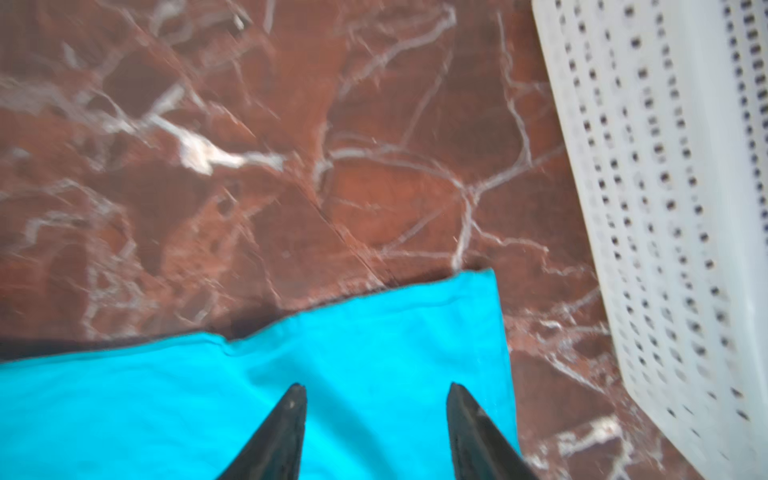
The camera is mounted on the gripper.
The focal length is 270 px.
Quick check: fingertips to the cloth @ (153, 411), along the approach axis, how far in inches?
2.1
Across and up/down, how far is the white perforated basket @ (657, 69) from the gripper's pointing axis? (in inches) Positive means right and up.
4.4, 3.8
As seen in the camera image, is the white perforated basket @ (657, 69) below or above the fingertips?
above
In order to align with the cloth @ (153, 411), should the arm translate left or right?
left
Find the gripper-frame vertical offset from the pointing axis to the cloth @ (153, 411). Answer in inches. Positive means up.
-3.6
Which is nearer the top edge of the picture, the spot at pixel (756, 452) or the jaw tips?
the jaw tips
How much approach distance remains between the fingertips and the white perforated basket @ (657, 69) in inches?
2.4
